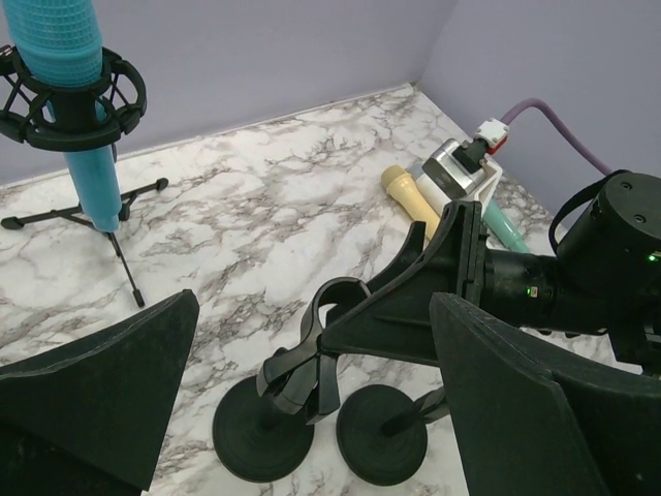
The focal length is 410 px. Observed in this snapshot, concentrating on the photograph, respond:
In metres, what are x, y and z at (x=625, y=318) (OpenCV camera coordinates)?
(0.206, 0.046, 0.282)

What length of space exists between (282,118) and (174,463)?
1.886 feet

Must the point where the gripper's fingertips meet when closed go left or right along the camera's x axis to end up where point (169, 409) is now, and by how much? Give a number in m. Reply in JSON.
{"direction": "left", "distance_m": 0.044}

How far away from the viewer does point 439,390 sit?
0.29 metres

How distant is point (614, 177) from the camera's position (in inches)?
9.46

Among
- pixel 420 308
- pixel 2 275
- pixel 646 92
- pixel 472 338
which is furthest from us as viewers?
pixel 646 92

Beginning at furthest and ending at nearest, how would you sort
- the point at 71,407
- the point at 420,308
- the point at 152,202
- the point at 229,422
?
the point at 152,202 > the point at 229,422 > the point at 420,308 > the point at 71,407

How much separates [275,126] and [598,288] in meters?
0.60

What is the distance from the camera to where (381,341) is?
252mm

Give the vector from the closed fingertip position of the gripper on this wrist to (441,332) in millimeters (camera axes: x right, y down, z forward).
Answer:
(43, 8, -14)

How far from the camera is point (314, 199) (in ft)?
2.13

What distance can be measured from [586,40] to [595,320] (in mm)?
627

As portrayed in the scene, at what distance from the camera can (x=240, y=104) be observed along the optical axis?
0.67 metres

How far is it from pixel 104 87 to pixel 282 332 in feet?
1.11

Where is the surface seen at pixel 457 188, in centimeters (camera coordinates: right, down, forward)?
(9.4, -4.9, 30.8)

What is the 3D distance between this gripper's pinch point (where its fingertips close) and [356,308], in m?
0.11

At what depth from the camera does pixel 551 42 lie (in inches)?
28.51

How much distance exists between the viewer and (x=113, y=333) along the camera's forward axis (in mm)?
101

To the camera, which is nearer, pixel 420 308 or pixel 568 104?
pixel 420 308

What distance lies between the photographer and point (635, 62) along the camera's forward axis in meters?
0.65

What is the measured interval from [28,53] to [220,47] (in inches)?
15.06

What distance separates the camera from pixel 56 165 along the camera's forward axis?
1.792ft

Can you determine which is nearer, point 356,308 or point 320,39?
point 356,308

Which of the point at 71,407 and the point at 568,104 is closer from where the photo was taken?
the point at 71,407

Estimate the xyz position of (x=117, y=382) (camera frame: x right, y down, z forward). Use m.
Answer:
(-0.050, 0.030, 0.092)

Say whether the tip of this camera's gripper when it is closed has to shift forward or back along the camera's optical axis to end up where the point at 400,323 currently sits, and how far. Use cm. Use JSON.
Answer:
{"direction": "forward", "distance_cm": 10.3}

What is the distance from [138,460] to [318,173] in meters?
0.61
